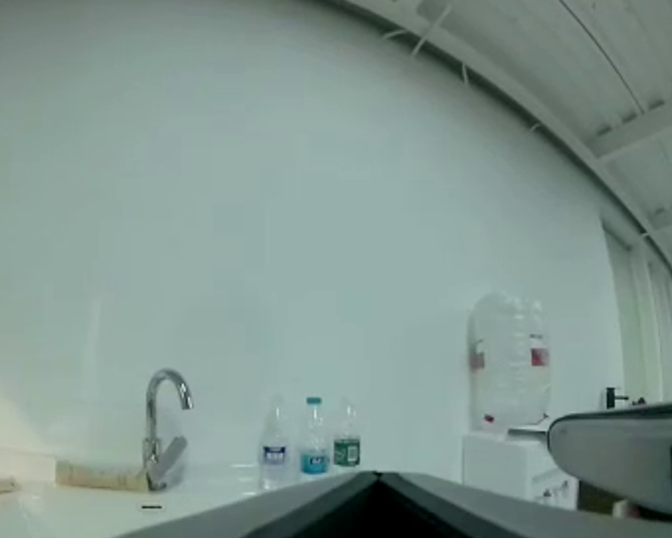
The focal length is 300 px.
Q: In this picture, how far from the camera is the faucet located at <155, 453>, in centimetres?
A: 50.9 centimetres
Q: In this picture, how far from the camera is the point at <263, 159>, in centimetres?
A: 92.2 centimetres
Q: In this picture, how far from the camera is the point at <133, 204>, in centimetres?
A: 73.6 centimetres
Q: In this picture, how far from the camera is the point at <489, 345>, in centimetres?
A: 90.4 centimetres
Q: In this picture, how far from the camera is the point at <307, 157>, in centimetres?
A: 98.5 centimetres
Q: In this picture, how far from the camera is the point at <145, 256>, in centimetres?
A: 71.1 centimetres
